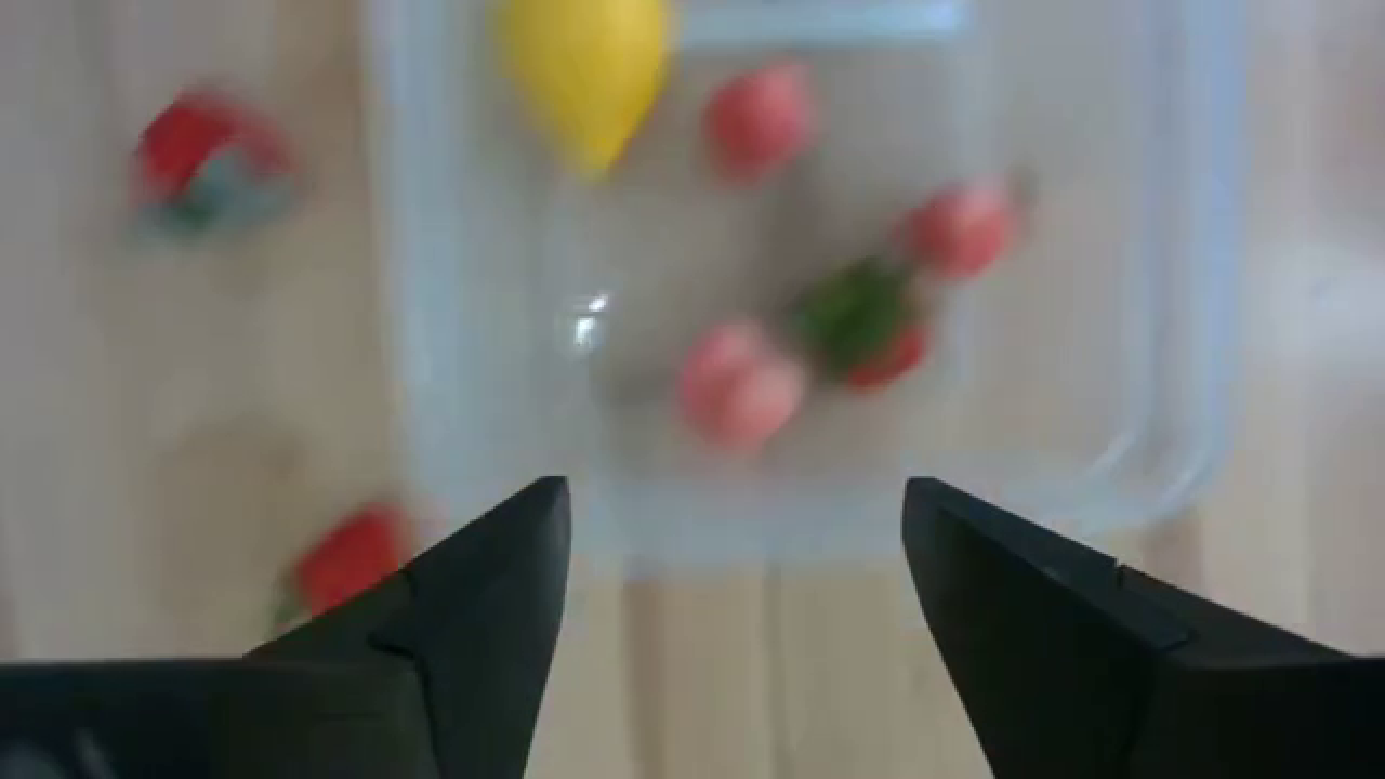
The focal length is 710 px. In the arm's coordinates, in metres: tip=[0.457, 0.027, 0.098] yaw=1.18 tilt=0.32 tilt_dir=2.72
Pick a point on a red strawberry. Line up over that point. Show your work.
Red strawberry: pixel (877, 375)
Where the gripper would land: (724, 444)
Gap right in the image ~ 0.045 m
Gap up in the image ~ 0.020 m
Image right, in the arm's axes = (cos(yaw), sin(yaw)) = (cos(1.18), sin(1.18)) = (0.381, 0.925)
Image up, in the arm's axes = (-sin(yaw), cos(yaw)) = (-0.925, 0.381)
Move = gap right * image right + gap up * image up = 0.045 * (0.381, 0.925) + 0.020 * (-0.925, 0.381) = (-0.001, 0.049) m
Target = tip + move = (0.457, 0.027) + (-0.001, 0.049) = (0.456, 0.076) m
Distance to move = sqrt((-0.001)**2 + 0.049**2) = 0.049 m
Lined up already (within 0.02 m)? 0.049 >= 0.02, so no
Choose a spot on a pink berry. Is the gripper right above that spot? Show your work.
Pink berry: pixel (758, 120)
Where the gripper would land: (724, 444)
Gap right in the image ~ 0.009 m
Gap up in the image ~ 0.093 m
Image right, in the arm's axes = (cos(yaw), sin(yaw)) = (cos(1.18), sin(1.18)) = (0.381, 0.925)
Image up, in the arm's axes = (-sin(yaw), cos(yaw)) = (-0.925, 0.381)
Move = gap right * image right + gap up * image up = 0.009 * (0.381, 0.925) + 0.093 * (-0.925, 0.381) = (-0.083, 0.044) m
Target = tip + move = (0.457, 0.027) + (-0.083, 0.044) = (0.374, 0.071) m
Distance to move = sqrt((-0.083)**2 + 0.044**2) = 0.094 m
Lined up (within 0.02 m)? 0.094 >= 0.02, so no
